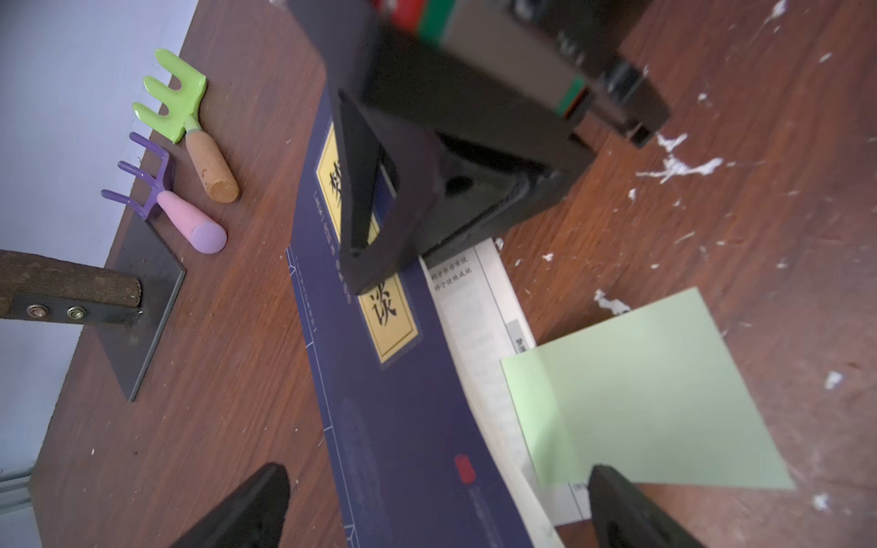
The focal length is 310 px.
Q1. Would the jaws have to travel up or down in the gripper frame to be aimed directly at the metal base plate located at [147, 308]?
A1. Down

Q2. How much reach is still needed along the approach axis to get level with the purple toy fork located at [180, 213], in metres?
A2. 0.202m

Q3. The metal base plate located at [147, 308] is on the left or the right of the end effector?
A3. Left

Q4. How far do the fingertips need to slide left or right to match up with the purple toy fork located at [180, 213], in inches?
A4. 8.8in left

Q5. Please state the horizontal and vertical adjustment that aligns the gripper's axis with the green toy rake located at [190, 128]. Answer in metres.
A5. 0.244m left; 0.085m up

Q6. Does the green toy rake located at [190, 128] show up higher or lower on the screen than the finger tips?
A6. Higher

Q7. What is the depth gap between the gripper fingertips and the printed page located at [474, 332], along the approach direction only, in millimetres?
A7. 65mm

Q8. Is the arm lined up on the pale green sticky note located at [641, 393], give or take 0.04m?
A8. No

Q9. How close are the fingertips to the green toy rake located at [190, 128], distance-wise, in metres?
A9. 0.378m

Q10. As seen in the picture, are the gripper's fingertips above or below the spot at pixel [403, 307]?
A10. Below

